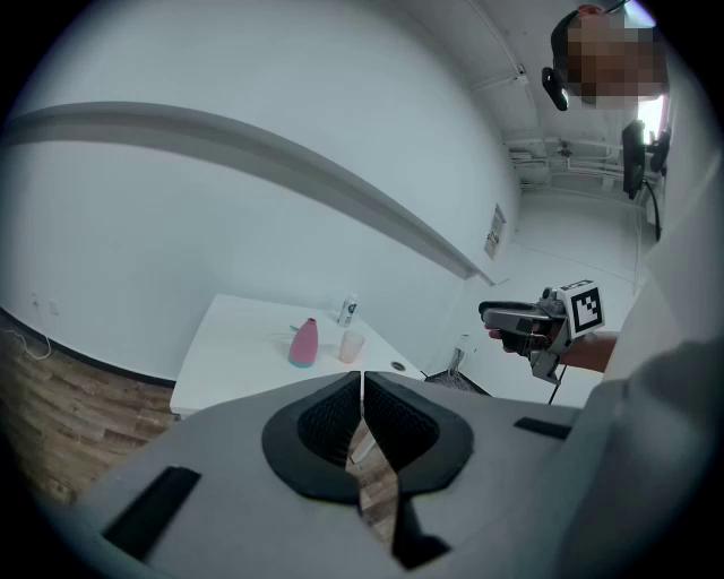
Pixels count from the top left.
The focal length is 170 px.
Quick one: how much further out is point x=369, y=301 than point x=338, y=322?
(1) 0.16 meters
(2) 0.31 meters
(2) 0.31 meters

whats closer to the camera point x=417, y=245 or point x=432, y=370
(1) point x=417, y=245
(2) point x=432, y=370
(1) point x=417, y=245

If you stretched a string from point x=369, y=301 straight to point x=338, y=322, how long would it be?
(1) 0.65 meters
(2) 0.36 meters
(3) 1.17 meters
(2) 0.36 meters

How far back from the lens is point x=471, y=279?
(1) 1.75 meters
(2) 3.55 meters
(1) 1.75 meters

